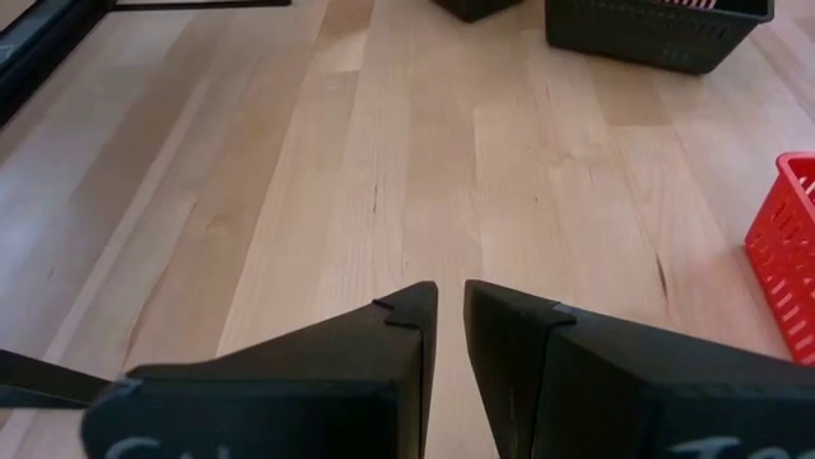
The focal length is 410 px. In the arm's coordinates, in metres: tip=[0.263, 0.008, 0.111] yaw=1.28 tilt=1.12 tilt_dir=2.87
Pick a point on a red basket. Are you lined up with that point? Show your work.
Red basket: pixel (779, 241)
Going straight down, the gripper lands at: (445, 432)
Offset right in the picture ≈ 0.167 m
Offset up in the picture ≈ 0.074 m
Picture right, in the arm's axes = (cos(yaw), sin(yaw)) = (cos(1.28), sin(1.28)) = (0.287, 0.958)
Picture up, in the arm's axes = (-sin(yaw), cos(yaw)) = (-0.958, 0.287)
Move = offset right × picture right + offset up × picture up = 0.167 × (0.287, 0.958) + 0.074 × (-0.958, 0.287) = (-0.023, 0.181) m
Target = tip + move = (0.263, 0.008) + (-0.023, 0.181) = (0.240, 0.189) m
Distance to move = √((-0.023)² + 0.181²) = 0.182 m
Lined up (within 0.02 m)? 0.182 ≥ 0.02, so no
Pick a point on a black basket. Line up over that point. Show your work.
Black basket: pixel (675, 37)
Going straight down, the gripper lands at: (445, 432)
Offset right in the picture ≈ 0.183 m
Offset up in the picture ≈ 0.251 m
Picture right, in the arm's axes = (cos(yaw), sin(yaw)) = (cos(1.28), sin(1.28)) = (0.287, 0.958)
Picture up, in the arm's axes = (-sin(yaw), cos(yaw)) = (-0.958, 0.287)
Move = offset right × picture right + offset up × picture up = 0.183 × (0.287, 0.958) + 0.251 × (-0.958, 0.287) = (-0.188, 0.247) m
Target = tip + move = (0.263, 0.008) + (-0.188, 0.247) = (0.075, 0.255) m
Distance to move = √((-0.188)² + 0.247²) = 0.310 m
Lined up already (within 0.02 m)? 0.310 ≥ 0.02, so no
